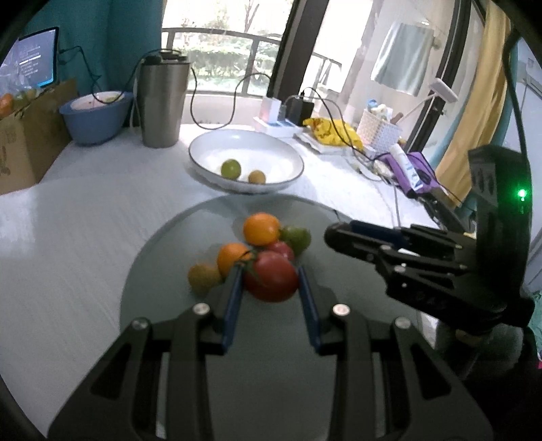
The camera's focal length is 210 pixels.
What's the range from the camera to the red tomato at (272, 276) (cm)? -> 10.6 centimeters
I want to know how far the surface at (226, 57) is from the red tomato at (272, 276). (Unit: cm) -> 192.7 centimeters
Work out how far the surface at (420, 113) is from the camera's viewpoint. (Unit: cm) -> 78.2 centimeters
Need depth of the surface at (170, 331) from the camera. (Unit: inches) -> 2.6 inches
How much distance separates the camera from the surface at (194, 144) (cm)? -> 28.7 centimeters
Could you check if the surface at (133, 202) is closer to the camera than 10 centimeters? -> Nope
